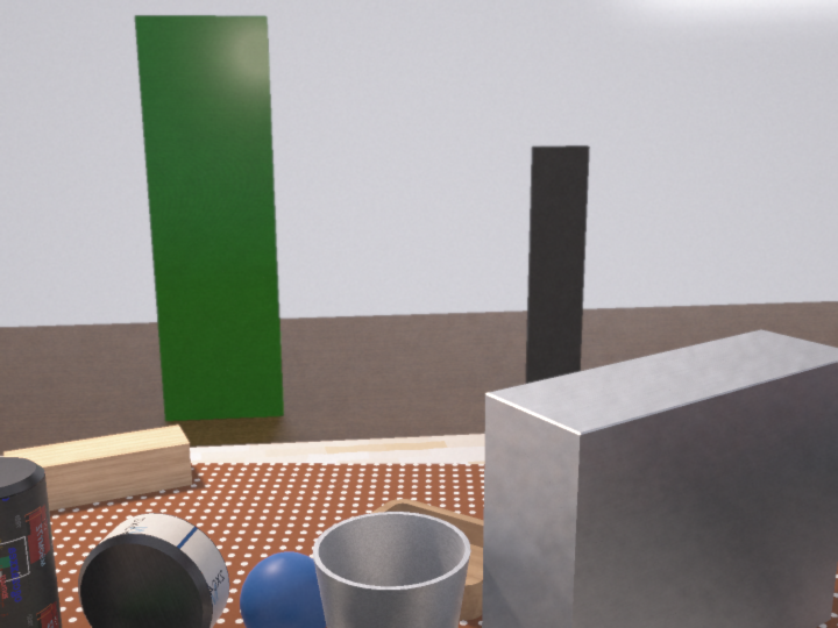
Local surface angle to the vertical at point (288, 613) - 16°
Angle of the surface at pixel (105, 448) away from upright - 90°
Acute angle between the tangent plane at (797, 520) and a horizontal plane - 90°
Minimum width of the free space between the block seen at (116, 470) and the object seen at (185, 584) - 20 centimeters
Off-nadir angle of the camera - 76°
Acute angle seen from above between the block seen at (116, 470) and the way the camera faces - 64°
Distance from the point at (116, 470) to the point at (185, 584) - 27 centimeters
